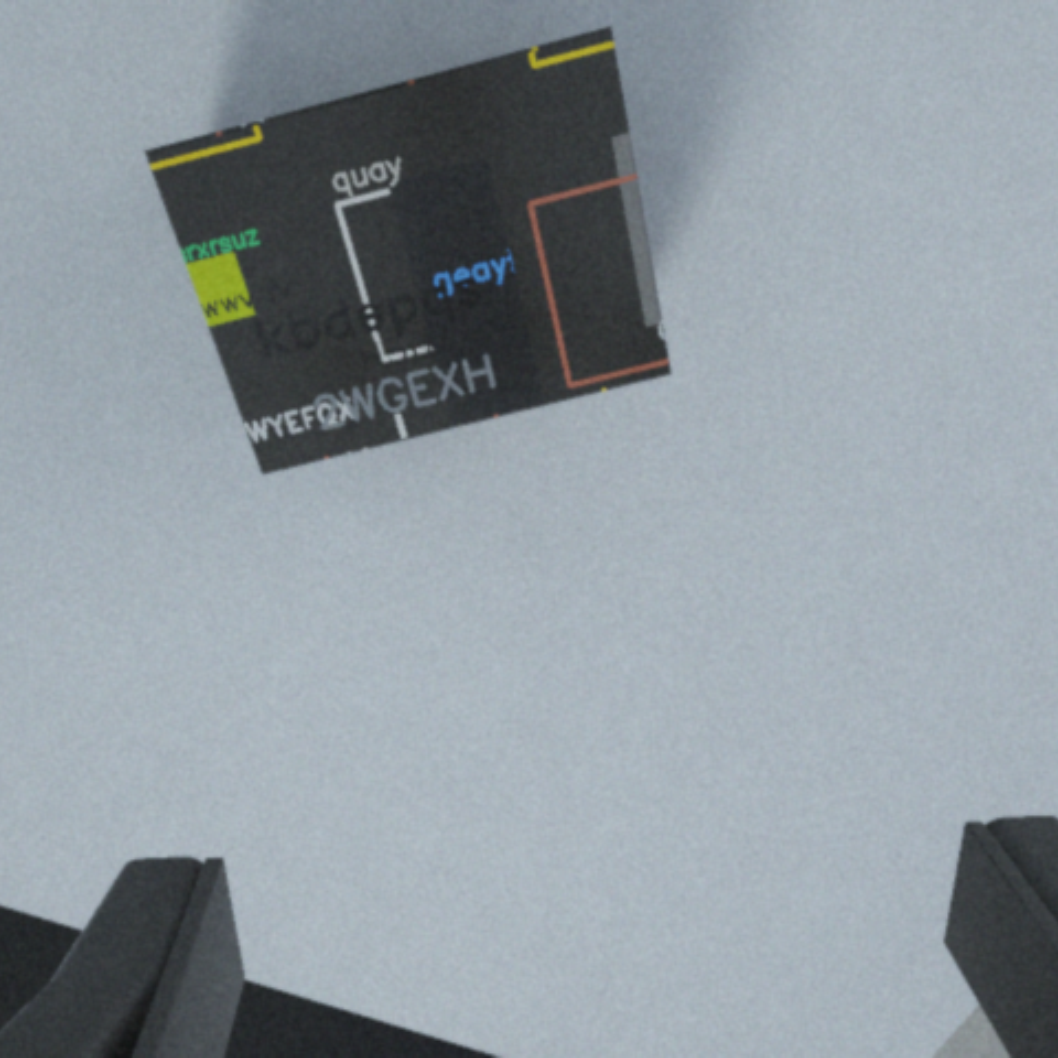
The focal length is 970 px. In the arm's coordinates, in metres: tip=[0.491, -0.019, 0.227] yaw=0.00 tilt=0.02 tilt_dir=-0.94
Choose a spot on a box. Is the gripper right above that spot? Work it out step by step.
Box: pixel (422, 252)
Going straight down, the gripper lands at: (517, 455)
Error right in the picture ≈ -0.019 m
Error up in the picture ≈ 0.058 m
Picture right, in the arm's axes = (cos(yaw), sin(yaw)) = (cos(0.00), sin(0.00)) = (1.000, 0.000)
Picture up, in the arm's axes = (-sin(yaw), cos(yaw)) = (0.000, 1.000)
Move = error right × picture right + error up × picture up = -0.019 × (1.000, 0.000) + 0.058 × (0.000, 1.000) = (-0.019, 0.058) m
Goal = tip + move = (0.491, -0.019) + (-0.019, 0.058) = (0.472, 0.039) m
Length of the move = √((-0.019)² + 0.058²) = 0.061 m
Lined up (within 0.02 m)? 0.061 ≥ 0.02, so no
